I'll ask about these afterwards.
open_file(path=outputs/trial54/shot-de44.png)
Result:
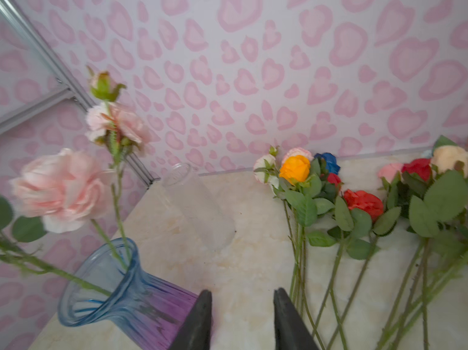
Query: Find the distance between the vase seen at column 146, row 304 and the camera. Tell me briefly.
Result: Approximately 264mm.
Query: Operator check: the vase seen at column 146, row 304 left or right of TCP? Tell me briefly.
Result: Easy: left.
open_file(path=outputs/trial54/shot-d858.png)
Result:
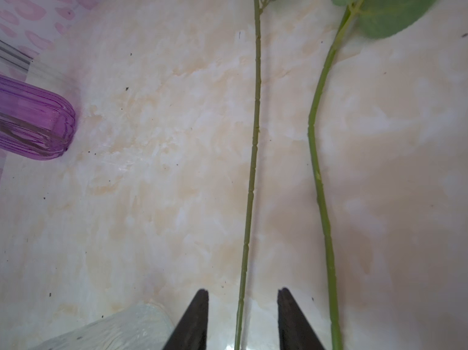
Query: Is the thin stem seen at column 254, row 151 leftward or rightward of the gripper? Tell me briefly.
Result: Right, I think.
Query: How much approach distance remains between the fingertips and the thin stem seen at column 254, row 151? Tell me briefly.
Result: Around 101mm forward.
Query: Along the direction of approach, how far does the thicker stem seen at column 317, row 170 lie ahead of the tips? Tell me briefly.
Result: Around 67mm forward.
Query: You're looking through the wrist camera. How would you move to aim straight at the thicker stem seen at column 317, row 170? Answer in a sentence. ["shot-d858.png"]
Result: The move is 55mm right and 31mm up.
